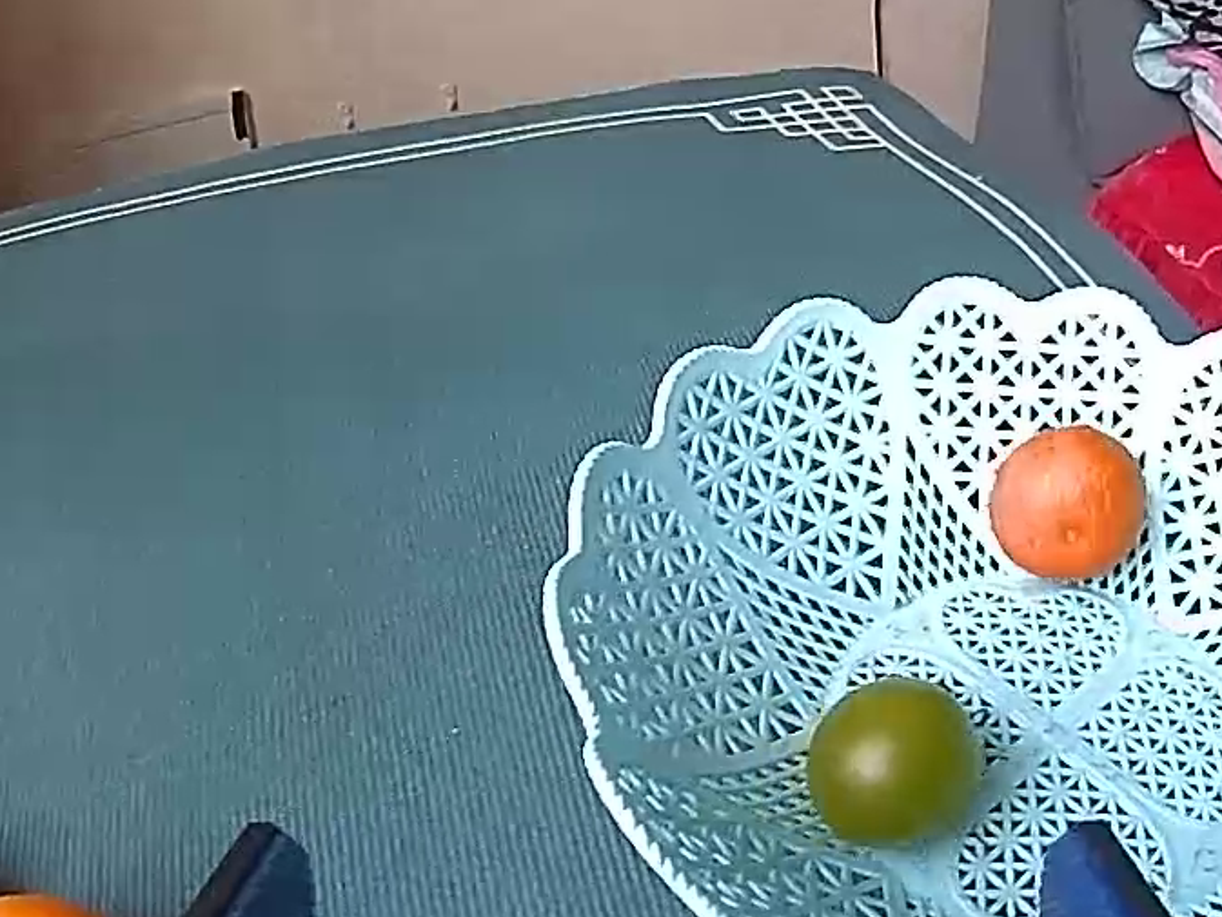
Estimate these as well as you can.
Splitting the photo down the middle, which half would be safe to throw away if the orange seen at (x=1066, y=493) is needed, right or left?
Left.
If the robot turns its camera a little to the left, does the green tomato seen at (x=896, y=763) move toward the middle of the view?
No.
